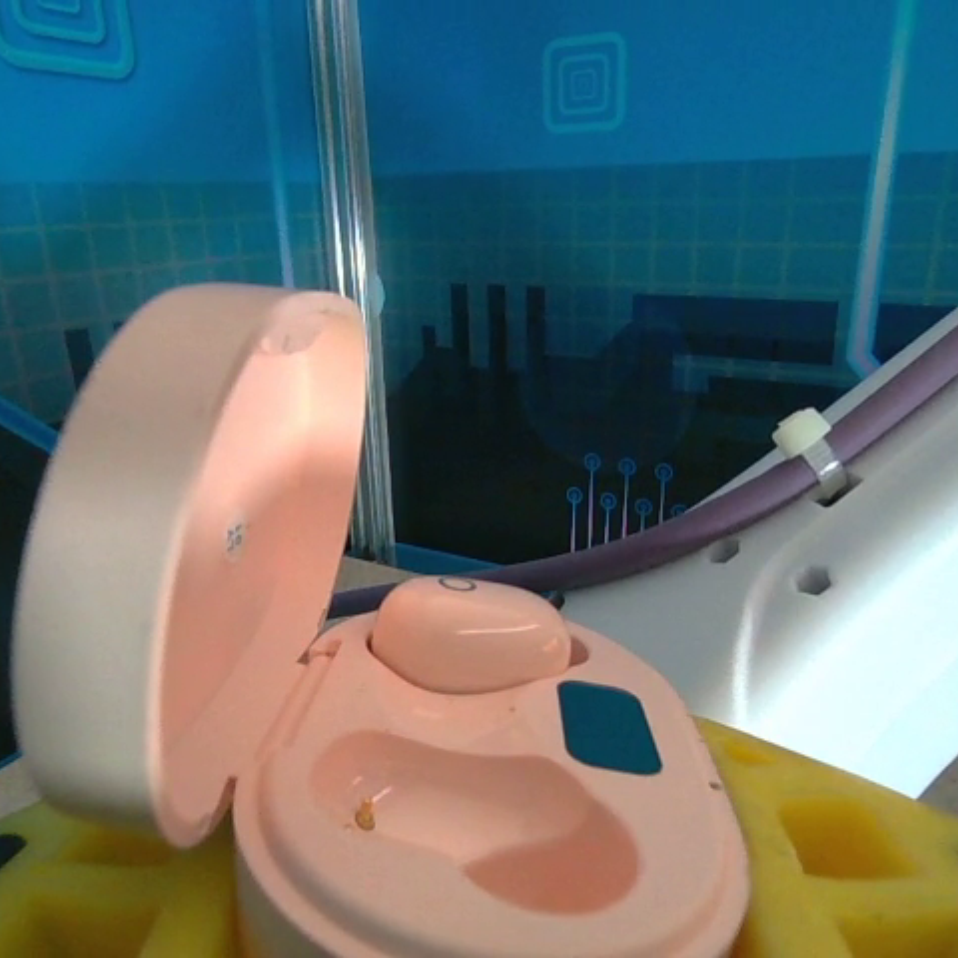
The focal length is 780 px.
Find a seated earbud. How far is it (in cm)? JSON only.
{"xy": [458, 637], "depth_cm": 7.6}
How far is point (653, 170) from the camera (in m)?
0.659
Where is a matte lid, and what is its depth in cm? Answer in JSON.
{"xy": [182, 424], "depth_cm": 5.0}
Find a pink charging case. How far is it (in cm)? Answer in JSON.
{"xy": [545, 817], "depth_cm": 6.2}
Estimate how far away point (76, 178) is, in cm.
57.7
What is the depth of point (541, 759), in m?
0.064
